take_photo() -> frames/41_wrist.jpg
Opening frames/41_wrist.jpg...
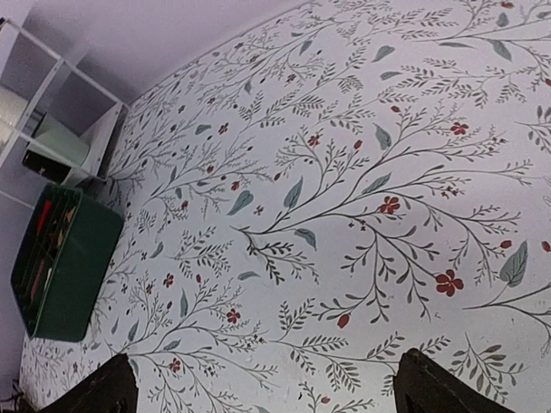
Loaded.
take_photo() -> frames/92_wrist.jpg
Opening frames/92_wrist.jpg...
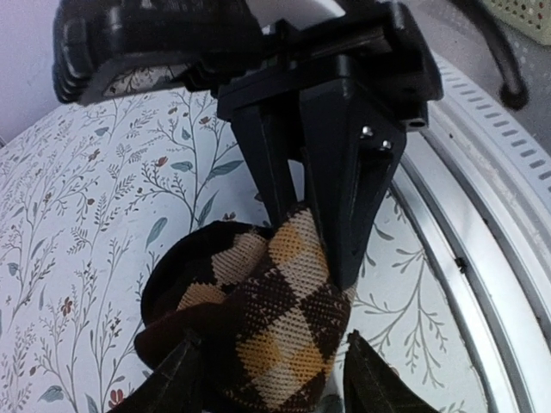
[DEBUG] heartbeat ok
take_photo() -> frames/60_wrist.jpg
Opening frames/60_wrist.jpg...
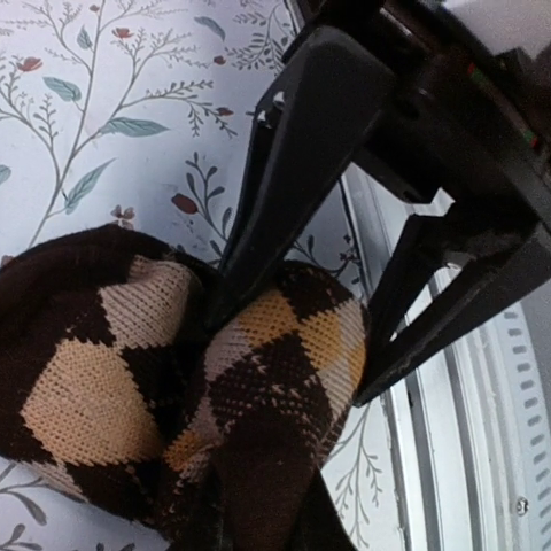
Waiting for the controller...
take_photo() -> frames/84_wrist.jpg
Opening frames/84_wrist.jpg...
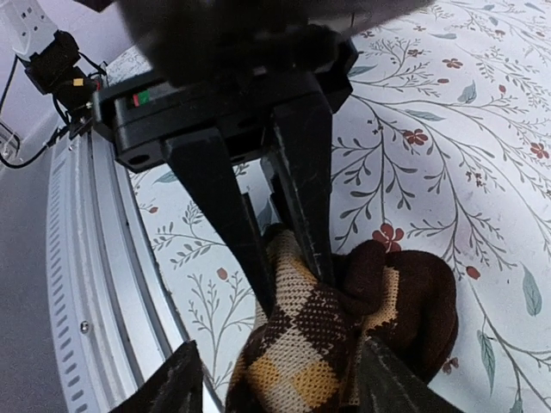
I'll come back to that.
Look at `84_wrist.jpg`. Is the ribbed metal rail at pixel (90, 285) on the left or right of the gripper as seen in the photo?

My answer: left.

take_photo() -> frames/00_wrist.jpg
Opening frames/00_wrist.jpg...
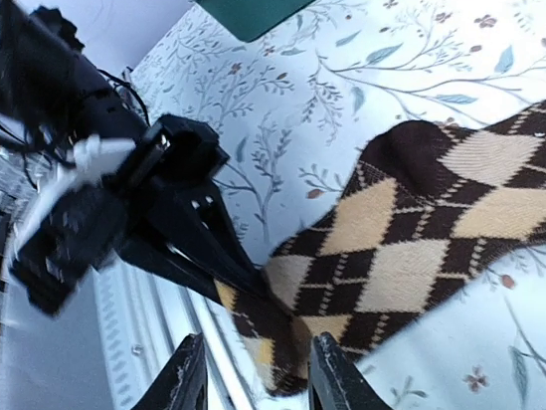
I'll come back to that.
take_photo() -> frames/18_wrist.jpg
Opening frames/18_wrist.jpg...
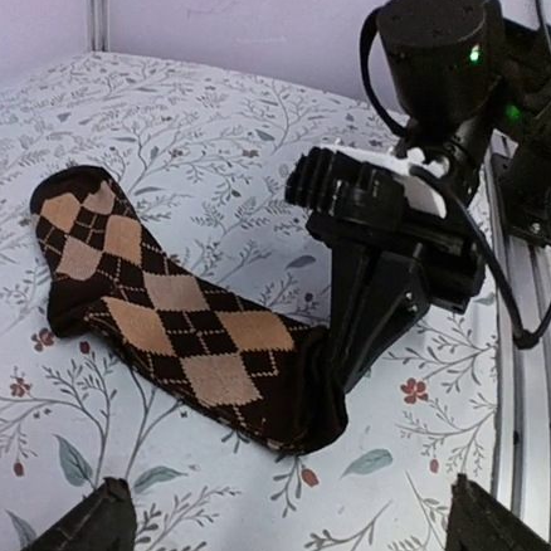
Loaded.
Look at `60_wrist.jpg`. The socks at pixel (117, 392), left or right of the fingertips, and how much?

3.7 centimeters to the left to line up with the socks at pixel (117, 392).

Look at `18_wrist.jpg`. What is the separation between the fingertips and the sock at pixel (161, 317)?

I'd put it at 17.6 centimeters.

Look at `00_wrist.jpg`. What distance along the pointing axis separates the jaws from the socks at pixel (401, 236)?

5.9 centimeters ahead.

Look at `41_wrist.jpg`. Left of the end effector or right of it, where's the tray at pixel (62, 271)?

For the tray at pixel (62, 271), it's left.

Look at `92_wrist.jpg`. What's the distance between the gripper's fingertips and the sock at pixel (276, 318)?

Distance is 1.4 centimeters.

